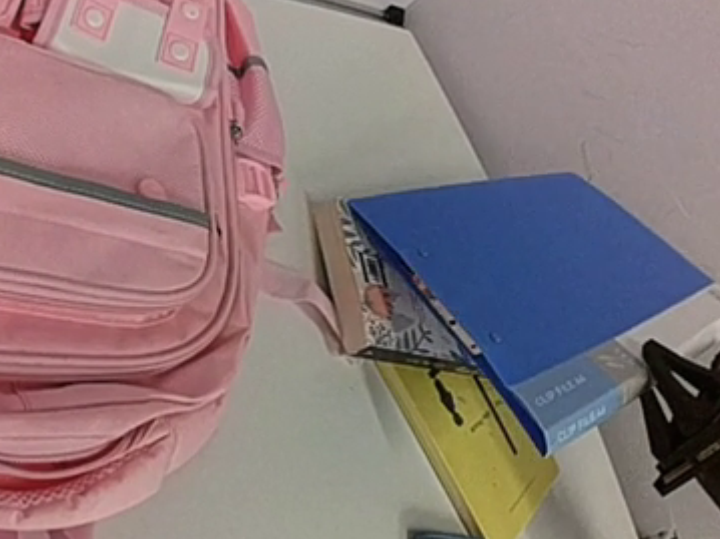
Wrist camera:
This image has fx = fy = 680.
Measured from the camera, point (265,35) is 61.1 cm away.
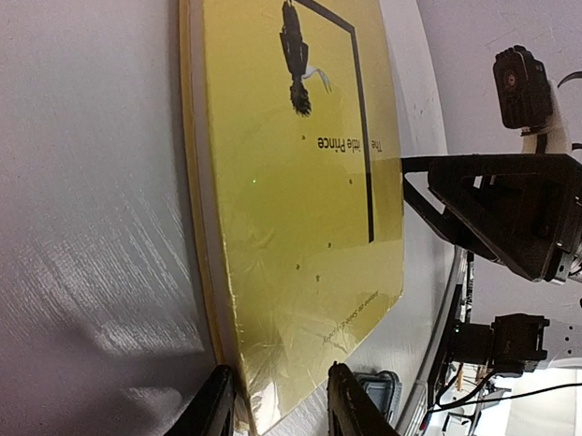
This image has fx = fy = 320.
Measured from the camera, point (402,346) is 26.8 cm away.
